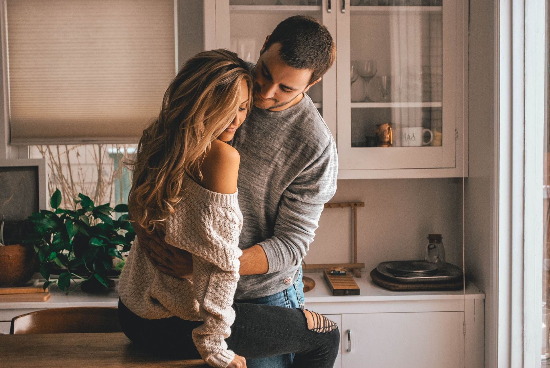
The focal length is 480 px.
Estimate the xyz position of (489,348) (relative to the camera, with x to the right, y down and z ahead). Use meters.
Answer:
(0.90, 0.70, 2.00)

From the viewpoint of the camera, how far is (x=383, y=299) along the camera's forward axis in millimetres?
2014

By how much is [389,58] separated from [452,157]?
1.72ft

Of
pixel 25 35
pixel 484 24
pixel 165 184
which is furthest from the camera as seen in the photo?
pixel 25 35

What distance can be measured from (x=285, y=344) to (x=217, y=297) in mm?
264

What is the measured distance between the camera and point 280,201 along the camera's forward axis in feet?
4.80

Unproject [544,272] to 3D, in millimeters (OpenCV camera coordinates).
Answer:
(978, 320, 1726)

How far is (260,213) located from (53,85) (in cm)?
149

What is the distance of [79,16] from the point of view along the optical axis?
233 cm

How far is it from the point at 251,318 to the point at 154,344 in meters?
0.25

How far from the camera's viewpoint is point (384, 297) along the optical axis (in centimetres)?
201

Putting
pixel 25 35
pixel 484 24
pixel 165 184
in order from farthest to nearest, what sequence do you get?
1. pixel 25 35
2. pixel 484 24
3. pixel 165 184

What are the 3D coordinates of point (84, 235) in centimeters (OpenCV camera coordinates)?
(-81, 22, 204)

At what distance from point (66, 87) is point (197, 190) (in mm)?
1623

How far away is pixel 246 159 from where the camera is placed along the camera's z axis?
1461 millimetres

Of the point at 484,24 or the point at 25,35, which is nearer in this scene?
the point at 484,24

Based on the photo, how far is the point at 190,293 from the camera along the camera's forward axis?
1.13m

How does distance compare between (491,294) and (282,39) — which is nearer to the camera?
(282,39)

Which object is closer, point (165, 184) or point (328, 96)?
point (165, 184)

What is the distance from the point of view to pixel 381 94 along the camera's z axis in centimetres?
212

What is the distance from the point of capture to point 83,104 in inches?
93.2

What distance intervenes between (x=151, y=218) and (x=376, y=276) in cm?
136

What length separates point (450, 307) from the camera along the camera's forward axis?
6.69 ft
